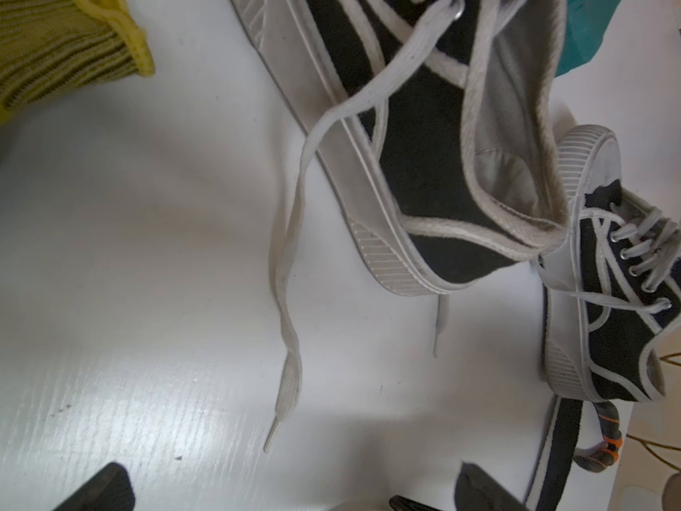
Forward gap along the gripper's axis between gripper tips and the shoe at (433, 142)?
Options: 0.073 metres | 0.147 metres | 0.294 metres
0.073 metres
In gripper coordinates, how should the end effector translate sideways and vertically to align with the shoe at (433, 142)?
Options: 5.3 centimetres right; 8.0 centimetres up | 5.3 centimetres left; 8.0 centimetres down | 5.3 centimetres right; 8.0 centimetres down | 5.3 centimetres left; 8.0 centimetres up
5.3 centimetres right; 8.0 centimetres up
